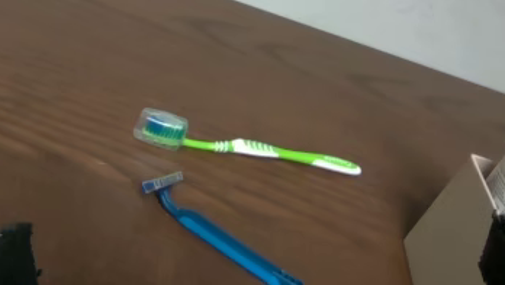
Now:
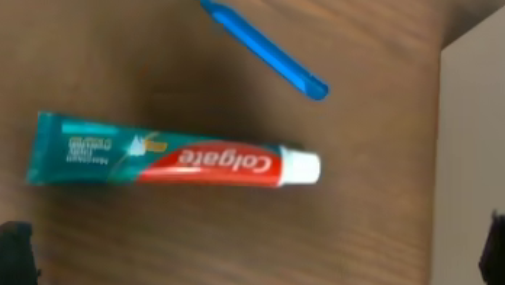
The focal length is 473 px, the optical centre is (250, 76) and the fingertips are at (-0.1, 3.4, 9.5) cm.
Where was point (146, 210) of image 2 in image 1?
out of view
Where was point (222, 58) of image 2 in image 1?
[193, 265]
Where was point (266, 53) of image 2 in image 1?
[236, 254]
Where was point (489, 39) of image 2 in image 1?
[443, 216]
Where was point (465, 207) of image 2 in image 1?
out of view
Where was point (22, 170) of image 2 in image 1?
out of view
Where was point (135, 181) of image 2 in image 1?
out of view
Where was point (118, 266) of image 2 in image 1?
out of view
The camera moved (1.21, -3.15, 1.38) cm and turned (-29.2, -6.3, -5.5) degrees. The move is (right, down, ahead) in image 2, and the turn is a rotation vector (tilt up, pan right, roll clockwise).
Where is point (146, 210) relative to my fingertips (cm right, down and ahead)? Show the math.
Match in image 1: out of view, so can't triangulate
Depth by eye ≈ 23.5 cm
Right of the camera = (x - centre x) * depth / focal length = (146 - 250) * 23.5 / 473 = -5.2 cm
Down from the camera = (y - centre y) * depth / focal length = (210 - 76) * 23.5 / 473 = 6.7 cm
From the fingertips = (right, down, depth) - fingertips = (-5.2, 6.7, 23.5) - (-0.1, 3.4, 9.5) = (-5.1, 3.3, 14.0) cm
Would closing now pinch that exact spot? no
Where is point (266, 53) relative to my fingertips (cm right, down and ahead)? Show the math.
Match in image 1: (236, 254)
Lens distortion: small
Corrected for the turn = (236, 254) rotated by (29.2, 6.3, 5.5) degrees = (284, 5)
Disparity in y = 5 - 53 = -48 px
Pixels from centre = 5 - 76 = -71 px
Depth = (focal length * move down - pixels from centre * move ahead) / disparity = (473 * (-3.15) - (-71) * 1.38) / (-48) = (-1489.95 - (-97.98)) / (-48) = -1391.97 / (-48) = 29.0 cm
Right of the camera = (x - centre x) * depth / focal length = (266 - 250) * 29.0 / 473 = 1.0 cm
Down from the camera = (y - centre y) * depth / focal length = (53 - 76) * 29.0 / 473 = -1.4 cm
From the fingertips = (right, down, depth) - fingertips = (1.0, -1.4, 29.0) - (-0.1, 3.4, 9.5) = (1.1, -4.8, 19.5) cm
Would closing now pinch that exact spot? no
